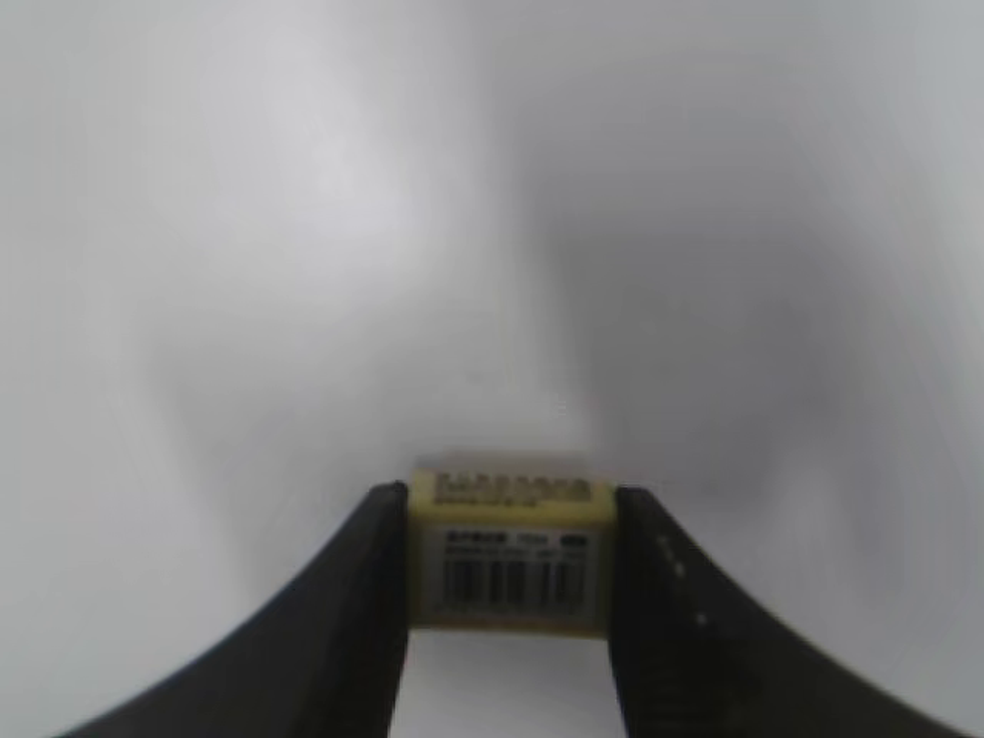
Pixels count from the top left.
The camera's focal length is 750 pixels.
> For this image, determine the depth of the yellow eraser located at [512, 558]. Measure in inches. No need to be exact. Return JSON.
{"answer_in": 4}
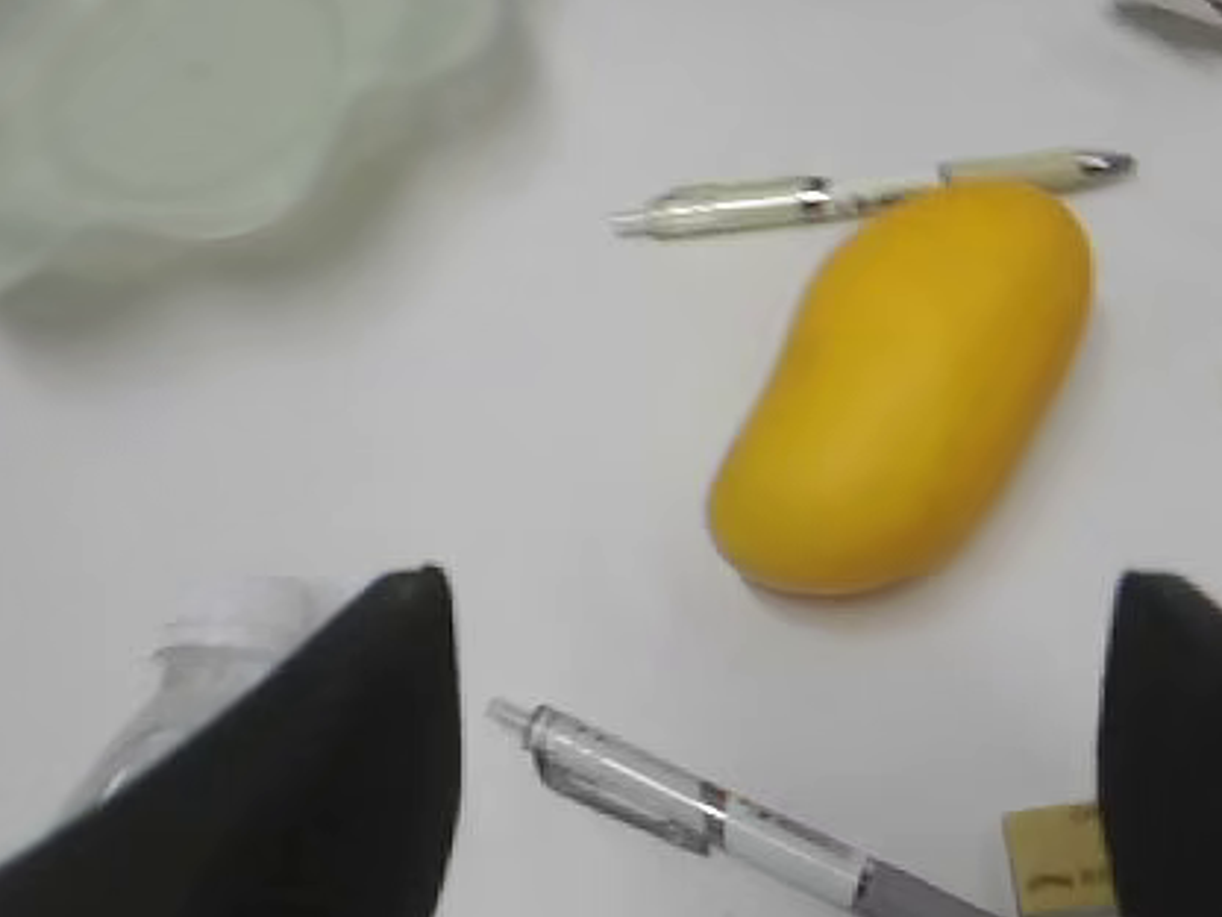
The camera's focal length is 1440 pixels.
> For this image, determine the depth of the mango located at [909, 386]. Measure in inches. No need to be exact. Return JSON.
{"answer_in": 13}
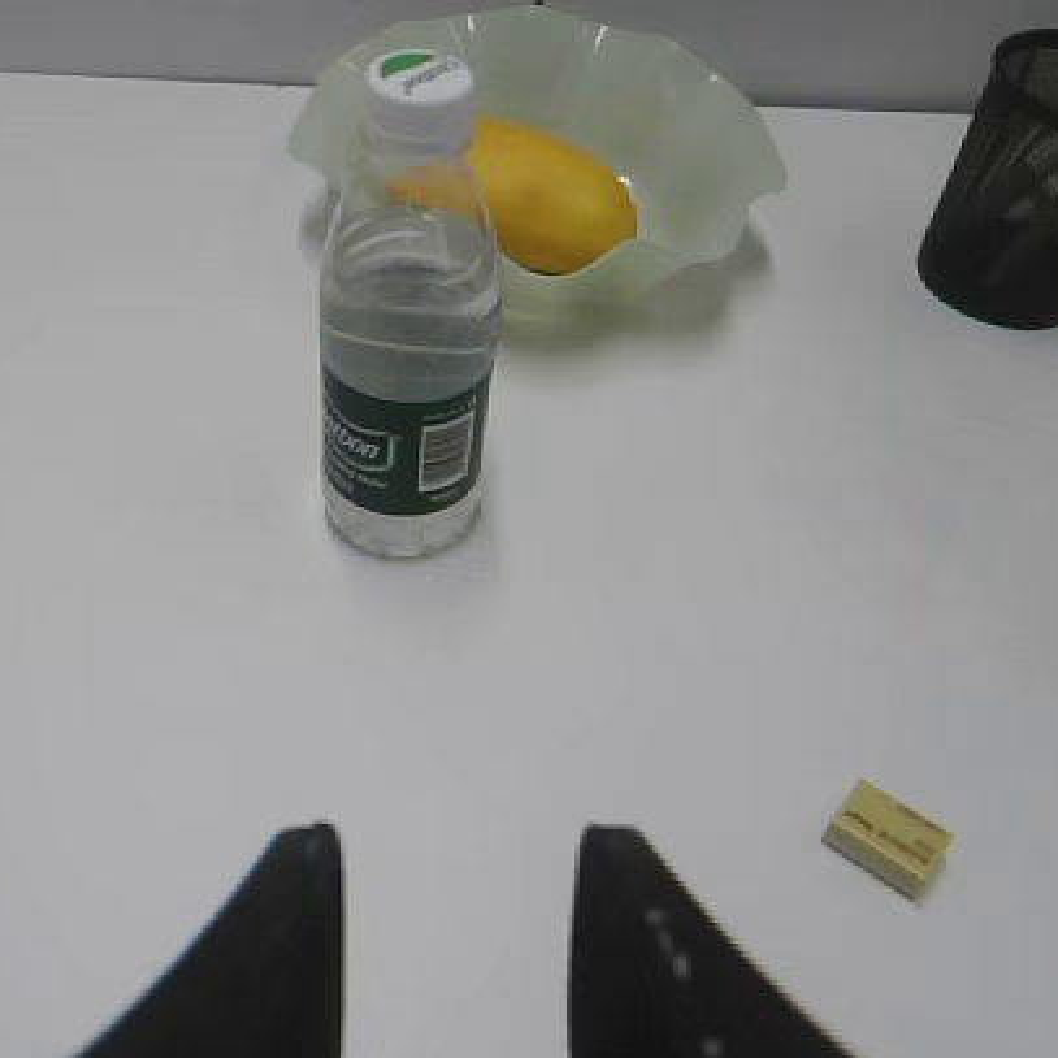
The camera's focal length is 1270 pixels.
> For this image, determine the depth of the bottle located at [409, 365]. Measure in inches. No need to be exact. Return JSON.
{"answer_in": 16}
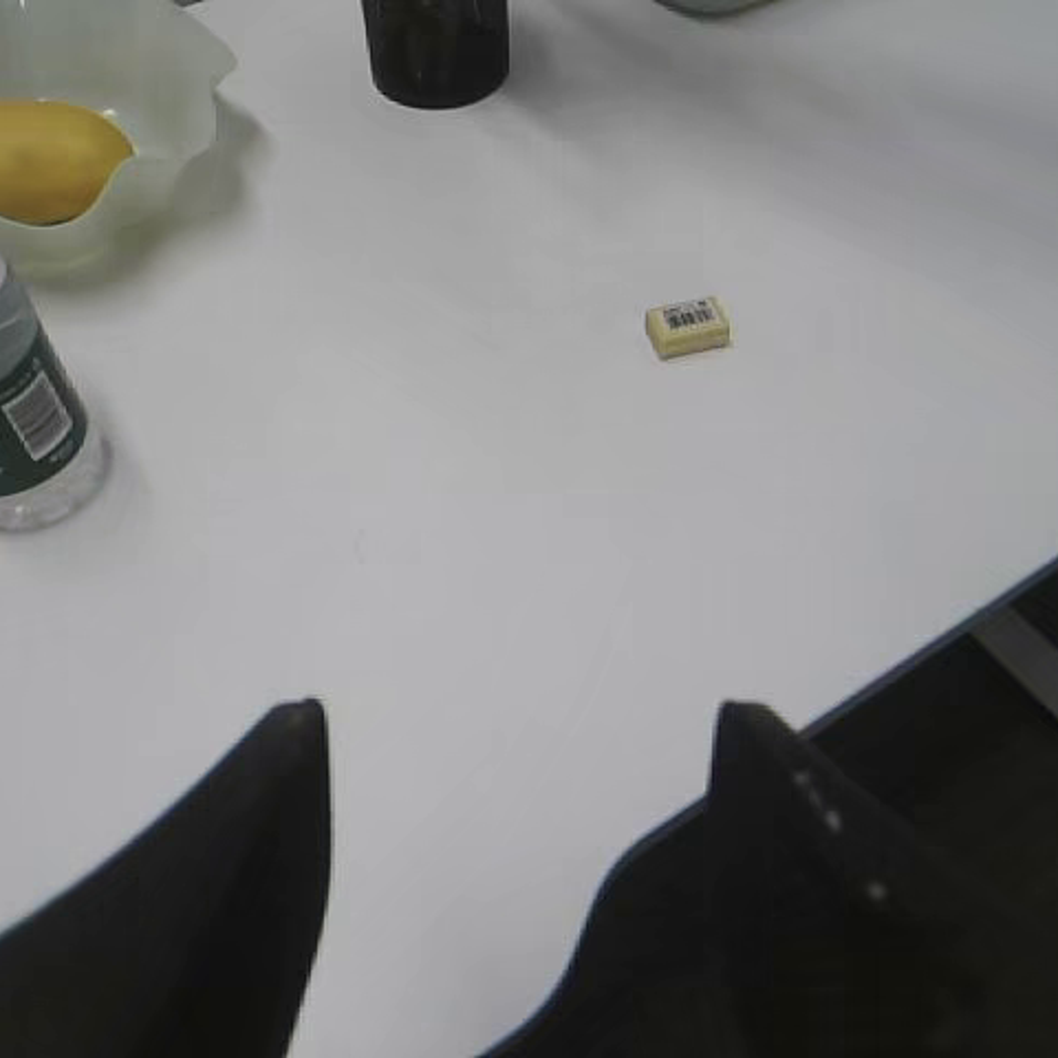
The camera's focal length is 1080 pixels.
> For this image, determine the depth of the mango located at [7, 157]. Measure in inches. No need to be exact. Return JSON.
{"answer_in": 20}
